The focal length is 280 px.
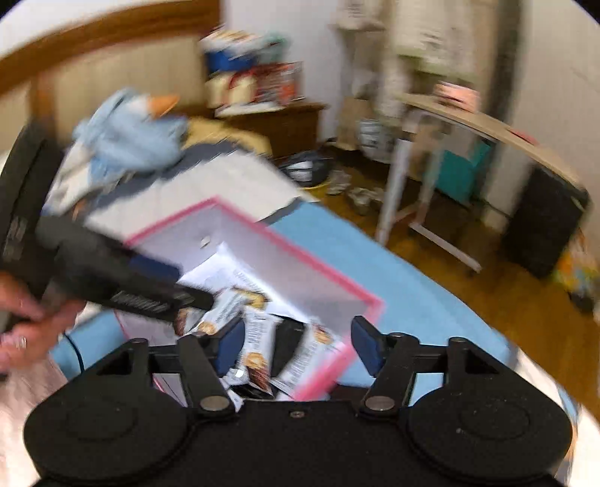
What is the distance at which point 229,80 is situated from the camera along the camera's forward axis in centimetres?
94.6

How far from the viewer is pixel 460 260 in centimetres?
114.2

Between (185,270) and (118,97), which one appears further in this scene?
(118,97)

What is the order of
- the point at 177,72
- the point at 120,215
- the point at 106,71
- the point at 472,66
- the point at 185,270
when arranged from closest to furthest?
1. the point at 185,270
2. the point at 120,215
3. the point at 106,71
4. the point at 177,72
5. the point at 472,66

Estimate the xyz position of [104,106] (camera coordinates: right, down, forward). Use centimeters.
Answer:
(-57.9, -46.2, 59.7)

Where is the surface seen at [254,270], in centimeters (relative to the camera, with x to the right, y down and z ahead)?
(-6.6, 1.5, 42.7)

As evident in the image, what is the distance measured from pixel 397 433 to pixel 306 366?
0.279 metres

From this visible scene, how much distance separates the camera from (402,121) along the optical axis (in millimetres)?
1177

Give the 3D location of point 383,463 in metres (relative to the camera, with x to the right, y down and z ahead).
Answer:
(0.016, 0.037, 0.040)

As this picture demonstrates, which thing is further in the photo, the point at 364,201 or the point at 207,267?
the point at 364,201

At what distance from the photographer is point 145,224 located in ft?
1.772

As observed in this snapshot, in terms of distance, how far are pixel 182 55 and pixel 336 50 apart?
95.8 cm

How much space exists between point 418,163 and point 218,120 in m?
0.965

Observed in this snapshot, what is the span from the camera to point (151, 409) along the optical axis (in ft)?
0.163

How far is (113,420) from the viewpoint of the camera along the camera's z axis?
42mm

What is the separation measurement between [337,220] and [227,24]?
3.703ft

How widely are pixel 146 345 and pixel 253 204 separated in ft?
1.786

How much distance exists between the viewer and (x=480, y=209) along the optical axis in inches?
53.59

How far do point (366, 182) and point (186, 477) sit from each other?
64.22 inches

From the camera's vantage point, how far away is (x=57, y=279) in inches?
4.30

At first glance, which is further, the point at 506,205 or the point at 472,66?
the point at 506,205

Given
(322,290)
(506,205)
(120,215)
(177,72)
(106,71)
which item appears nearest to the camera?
(322,290)

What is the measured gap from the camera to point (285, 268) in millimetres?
361
